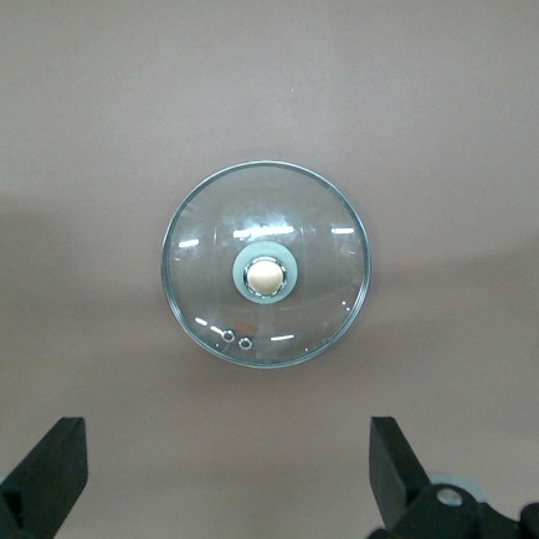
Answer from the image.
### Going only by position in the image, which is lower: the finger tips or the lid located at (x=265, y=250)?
the finger tips

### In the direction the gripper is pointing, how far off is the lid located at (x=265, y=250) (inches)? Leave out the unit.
15.2

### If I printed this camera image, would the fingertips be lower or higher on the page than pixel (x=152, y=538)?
higher

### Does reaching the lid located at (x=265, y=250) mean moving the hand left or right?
right

